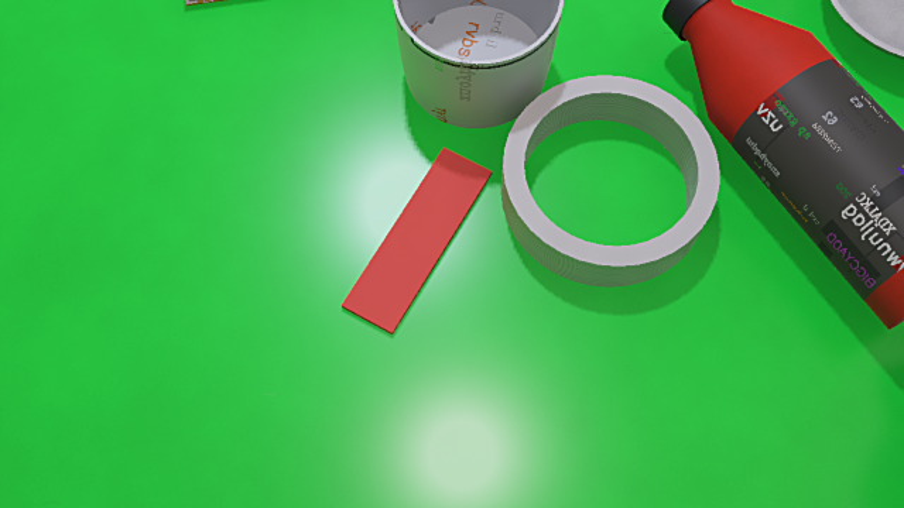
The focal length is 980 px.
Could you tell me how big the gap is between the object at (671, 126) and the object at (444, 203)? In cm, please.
0.5
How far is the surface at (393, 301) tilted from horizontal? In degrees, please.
0
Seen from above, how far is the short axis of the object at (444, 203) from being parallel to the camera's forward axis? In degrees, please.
61
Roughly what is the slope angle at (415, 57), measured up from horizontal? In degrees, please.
89
